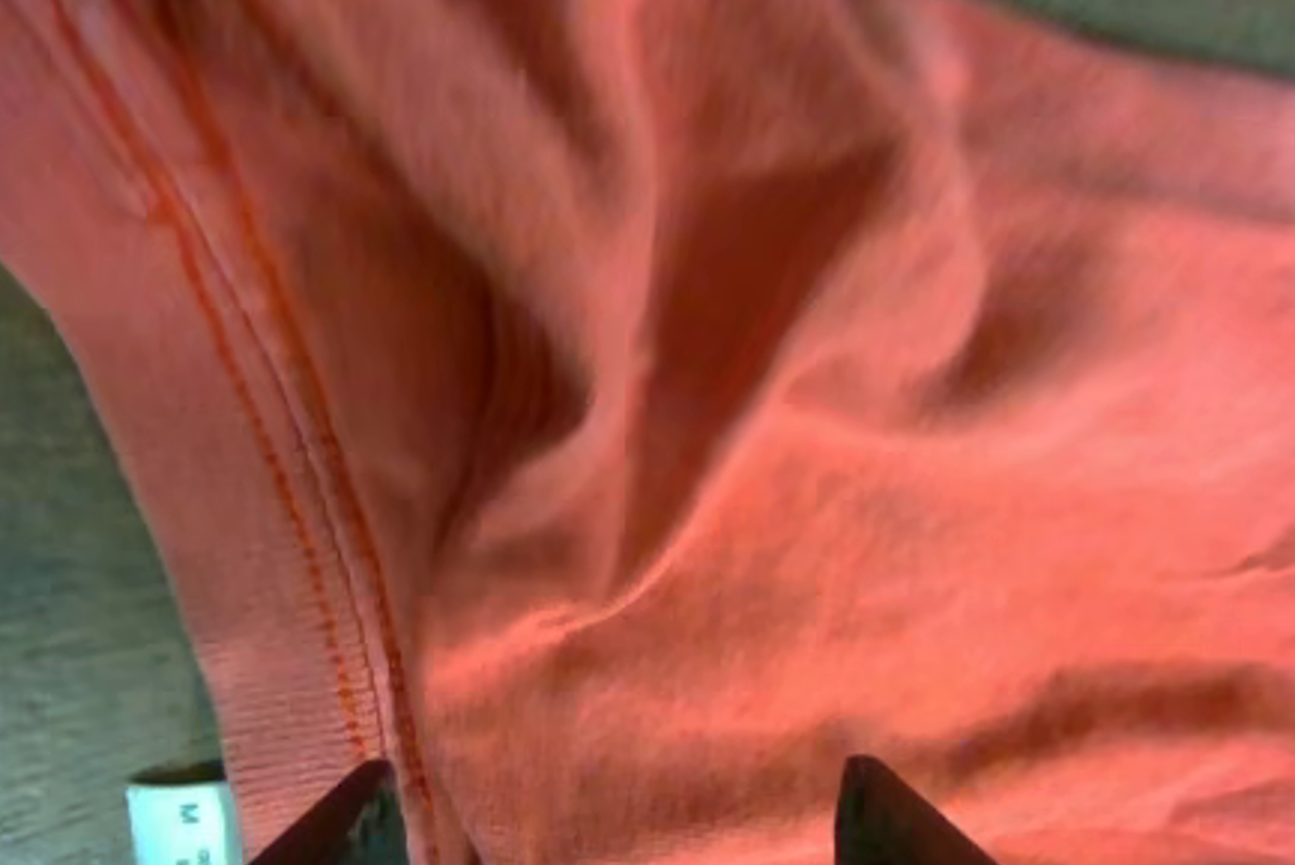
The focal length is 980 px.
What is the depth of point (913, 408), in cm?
11.6
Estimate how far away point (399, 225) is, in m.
0.101
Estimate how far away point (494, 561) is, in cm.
10.9
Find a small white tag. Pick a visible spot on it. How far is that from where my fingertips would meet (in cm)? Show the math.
Where the fingertips would meet: at (619, 809), depth ≈ 9.5 cm
Small white tag: at (183, 818), depth ≈ 11.8 cm
Ahead = object depth − fingertip depth = 11.8 − 9.5 = 2.3 cm
Right of the fingertips ≈ -5.3 cm
Down from the fingertips ≈ 0.9 cm
Straight-line distance = √(ahead² + right² + down²) = √(2.3² + (-5.3)² + 0.9²) = 5.8 cm
